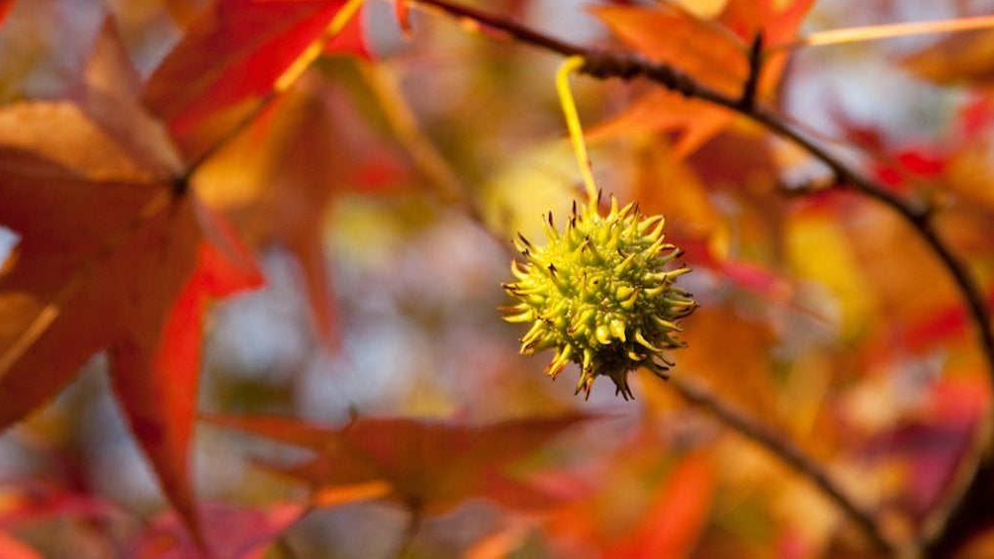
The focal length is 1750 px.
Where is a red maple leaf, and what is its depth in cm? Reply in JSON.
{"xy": [77, 269], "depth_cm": 32.0}
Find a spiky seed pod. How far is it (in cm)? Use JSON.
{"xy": [601, 295], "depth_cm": 28.0}
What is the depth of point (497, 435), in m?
0.33
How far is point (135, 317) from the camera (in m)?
0.32
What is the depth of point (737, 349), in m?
0.40
